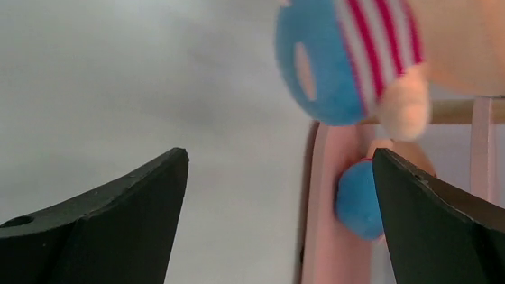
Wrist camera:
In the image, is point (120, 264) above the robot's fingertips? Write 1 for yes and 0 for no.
0.
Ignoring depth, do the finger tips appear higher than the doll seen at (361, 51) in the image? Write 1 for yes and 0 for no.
0.
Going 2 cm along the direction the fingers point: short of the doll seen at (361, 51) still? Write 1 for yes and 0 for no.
1
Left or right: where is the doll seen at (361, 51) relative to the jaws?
Right.
